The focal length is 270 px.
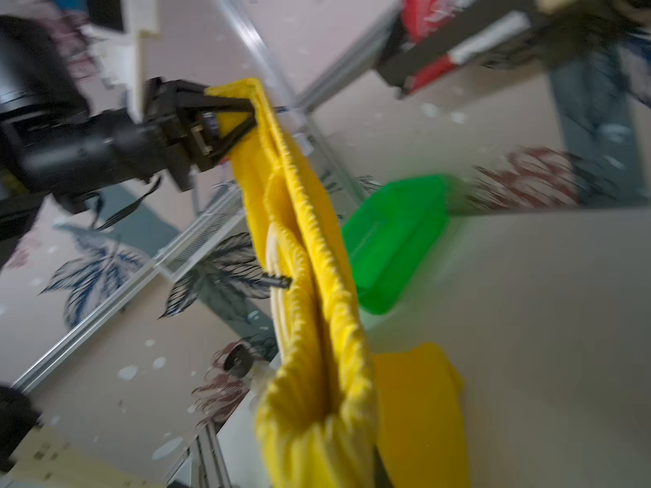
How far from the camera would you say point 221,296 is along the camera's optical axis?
731 mm

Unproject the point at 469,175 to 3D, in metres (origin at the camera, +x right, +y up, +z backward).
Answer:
(0.330, 0.148, -0.615)

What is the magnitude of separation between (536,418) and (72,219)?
2.775ft

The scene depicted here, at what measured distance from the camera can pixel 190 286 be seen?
695mm

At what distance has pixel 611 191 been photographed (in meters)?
0.451

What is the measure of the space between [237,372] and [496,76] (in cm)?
72.0

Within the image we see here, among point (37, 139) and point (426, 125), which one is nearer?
point (37, 139)

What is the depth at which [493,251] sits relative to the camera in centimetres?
52.0

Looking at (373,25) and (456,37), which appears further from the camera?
(373,25)

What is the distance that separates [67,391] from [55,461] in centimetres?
36.1

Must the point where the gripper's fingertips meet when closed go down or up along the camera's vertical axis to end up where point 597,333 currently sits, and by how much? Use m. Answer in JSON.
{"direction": "down", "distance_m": 0.056}

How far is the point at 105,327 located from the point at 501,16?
0.835 meters

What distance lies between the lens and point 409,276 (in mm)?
607

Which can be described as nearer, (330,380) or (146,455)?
(330,380)

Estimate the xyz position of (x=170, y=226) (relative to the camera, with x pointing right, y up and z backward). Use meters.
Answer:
(-0.369, 0.040, -0.666)

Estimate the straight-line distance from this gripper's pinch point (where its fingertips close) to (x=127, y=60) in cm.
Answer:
26.4

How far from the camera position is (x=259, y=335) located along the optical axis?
0.785 m

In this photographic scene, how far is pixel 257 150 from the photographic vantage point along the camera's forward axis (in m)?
0.292

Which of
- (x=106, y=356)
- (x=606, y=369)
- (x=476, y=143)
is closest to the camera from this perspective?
(x=606, y=369)

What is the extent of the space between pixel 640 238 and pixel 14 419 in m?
0.800

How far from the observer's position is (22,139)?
23.6 cm

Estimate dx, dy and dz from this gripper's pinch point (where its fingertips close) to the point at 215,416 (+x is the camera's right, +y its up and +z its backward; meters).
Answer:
(-0.288, -0.373, -0.636)

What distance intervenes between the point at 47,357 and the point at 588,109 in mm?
1032

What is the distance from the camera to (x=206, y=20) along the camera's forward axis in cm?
68.9

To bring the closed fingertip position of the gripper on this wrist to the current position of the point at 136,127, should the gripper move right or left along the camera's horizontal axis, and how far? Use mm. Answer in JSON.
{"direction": "left", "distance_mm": 164}

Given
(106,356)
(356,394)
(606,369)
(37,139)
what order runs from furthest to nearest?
(106,356) → (606,369) → (37,139) → (356,394)

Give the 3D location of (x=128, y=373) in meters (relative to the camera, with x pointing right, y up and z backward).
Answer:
(-0.444, -0.273, -0.636)
